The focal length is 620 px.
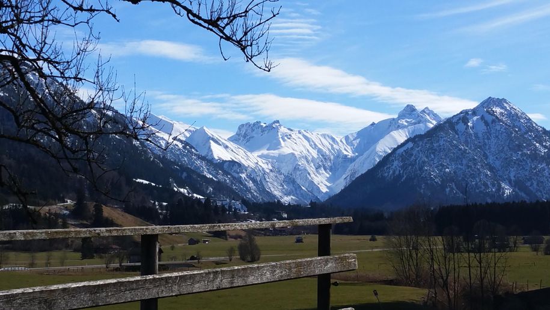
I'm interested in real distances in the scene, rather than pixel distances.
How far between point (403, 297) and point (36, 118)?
54.6 m

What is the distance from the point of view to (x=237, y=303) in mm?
50250

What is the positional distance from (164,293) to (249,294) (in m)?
54.8

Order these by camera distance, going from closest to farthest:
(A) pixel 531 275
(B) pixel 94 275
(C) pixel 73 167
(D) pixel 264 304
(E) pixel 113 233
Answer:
(E) pixel 113 233 → (C) pixel 73 167 → (D) pixel 264 304 → (B) pixel 94 275 → (A) pixel 531 275

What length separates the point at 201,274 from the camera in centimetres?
473

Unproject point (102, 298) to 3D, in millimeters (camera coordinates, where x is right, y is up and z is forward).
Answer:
(-1140, -946, 4082)

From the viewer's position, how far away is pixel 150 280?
4.43 metres

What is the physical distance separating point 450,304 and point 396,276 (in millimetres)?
24486

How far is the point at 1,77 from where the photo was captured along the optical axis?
6.95 metres

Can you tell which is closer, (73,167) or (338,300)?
(73,167)

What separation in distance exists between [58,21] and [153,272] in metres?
3.19

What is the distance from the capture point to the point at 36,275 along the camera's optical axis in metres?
63.9

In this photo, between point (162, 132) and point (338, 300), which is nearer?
point (162, 132)

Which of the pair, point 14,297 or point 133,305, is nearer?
point 14,297

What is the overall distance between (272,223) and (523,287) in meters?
67.7

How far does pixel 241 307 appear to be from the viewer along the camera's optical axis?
1876 inches

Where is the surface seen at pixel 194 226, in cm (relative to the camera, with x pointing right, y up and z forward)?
(-74, -66, 569)

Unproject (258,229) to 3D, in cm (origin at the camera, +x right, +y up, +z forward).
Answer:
(-18, -77, 647)

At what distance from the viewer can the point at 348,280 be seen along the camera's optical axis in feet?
244

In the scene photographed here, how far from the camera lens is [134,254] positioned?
45.2 meters

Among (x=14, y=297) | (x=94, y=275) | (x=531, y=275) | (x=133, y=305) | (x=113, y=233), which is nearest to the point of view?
(x=14, y=297)

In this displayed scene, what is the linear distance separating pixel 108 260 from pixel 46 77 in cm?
7197

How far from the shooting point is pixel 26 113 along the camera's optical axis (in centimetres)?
693
